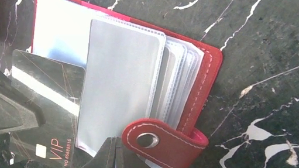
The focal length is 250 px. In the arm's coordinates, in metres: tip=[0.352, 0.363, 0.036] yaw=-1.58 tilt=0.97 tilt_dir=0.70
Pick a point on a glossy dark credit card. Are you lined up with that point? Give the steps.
Glossy dark credit card: pixel (46, 107)
Spot straight below the gripper: (136, 134)
Error right in the image ≈ -0.061 m
Error up in the image ≈ 0.014 m
Image right, in the arm's axes = (cos(yaw), sin(yaw)) = (cos(-1.58), sin(-1.58)) = (-0.009, -1.000)
Image up, in the arm's axes = (-sin(yaw), cos(yaw)) = (1.000, -0.009)
Move = error right × image right + error up × image up = -0.061 × (-0.009, -1.000) + 0.014 × (1.000, -0.009) = (0.015, 0.061) m
Goal = tip + move = (0.352, 0.363) + (0.015, 0.061) = (0.367, 0.424) m
Length of the move = √(0.015² + 0.061²) = 0.063 m
Lined up (within 0.02 m)? 0.063 ≥ 0.02, so no
